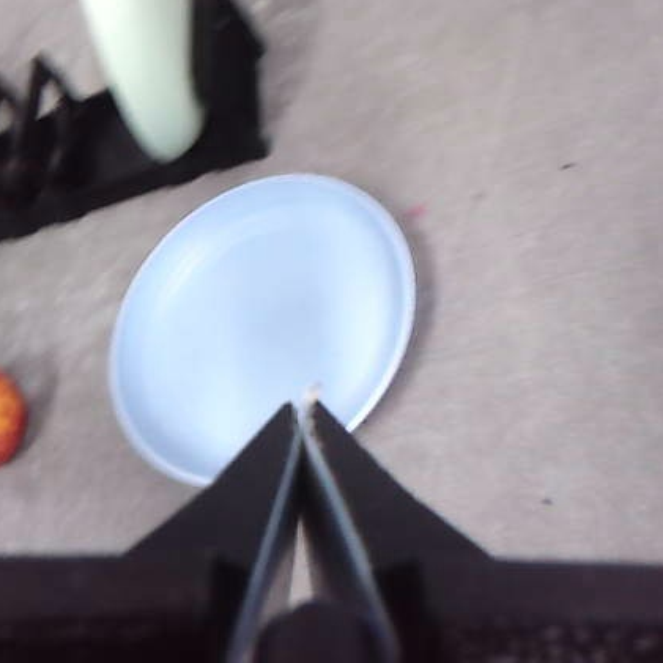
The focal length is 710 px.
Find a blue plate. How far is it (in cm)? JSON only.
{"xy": [277, 293], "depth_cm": 45.0}
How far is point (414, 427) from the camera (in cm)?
37.1
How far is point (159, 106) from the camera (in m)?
0.428
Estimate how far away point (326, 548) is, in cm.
10.0
